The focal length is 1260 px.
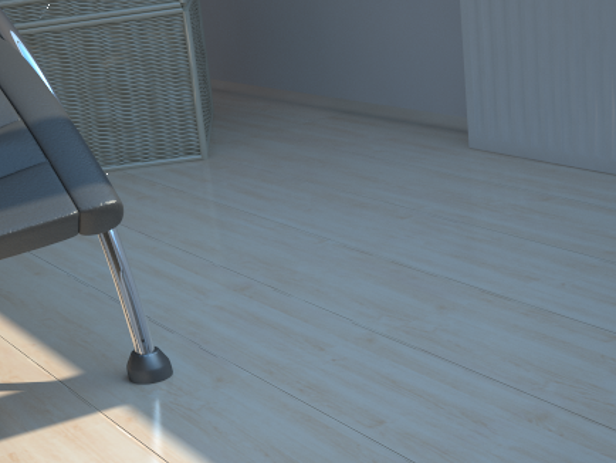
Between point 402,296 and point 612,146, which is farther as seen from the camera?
point 612,146

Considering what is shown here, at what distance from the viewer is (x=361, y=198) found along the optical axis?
3.00 m

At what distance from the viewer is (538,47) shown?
121 inches

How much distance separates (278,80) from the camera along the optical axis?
14.3 feet

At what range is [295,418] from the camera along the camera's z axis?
72.1 inches

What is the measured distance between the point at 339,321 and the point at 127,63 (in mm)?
1583

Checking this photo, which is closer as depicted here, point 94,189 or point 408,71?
point 94,189

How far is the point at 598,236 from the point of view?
2518 mm

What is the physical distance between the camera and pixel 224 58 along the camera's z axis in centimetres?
466

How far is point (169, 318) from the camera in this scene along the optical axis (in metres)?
2.32

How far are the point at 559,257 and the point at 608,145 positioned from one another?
61 cm

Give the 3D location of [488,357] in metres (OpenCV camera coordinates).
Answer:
(0.28, 0.20, 1.98)

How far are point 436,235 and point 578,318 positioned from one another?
23.2 inches

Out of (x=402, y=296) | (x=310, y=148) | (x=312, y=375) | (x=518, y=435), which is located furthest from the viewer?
(x=310, y=148)

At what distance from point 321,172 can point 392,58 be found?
2.07 ft

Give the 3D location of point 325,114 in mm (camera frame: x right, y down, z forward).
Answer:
(53, -370, 4061)

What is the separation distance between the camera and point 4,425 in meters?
1.91

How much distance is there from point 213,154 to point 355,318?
5.11 feet

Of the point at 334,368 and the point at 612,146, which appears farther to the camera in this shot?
the point at 612,146

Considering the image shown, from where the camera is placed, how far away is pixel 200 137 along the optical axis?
3.60m

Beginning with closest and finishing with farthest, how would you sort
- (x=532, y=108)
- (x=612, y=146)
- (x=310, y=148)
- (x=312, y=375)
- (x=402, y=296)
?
(x=312, y=375)
(x=402, y=296)
(x=612, y=146)
(x=532, y=108)
(x=310, y=148)

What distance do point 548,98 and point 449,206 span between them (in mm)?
429

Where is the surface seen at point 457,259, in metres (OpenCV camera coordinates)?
(0.29, 0.06, 2.47)
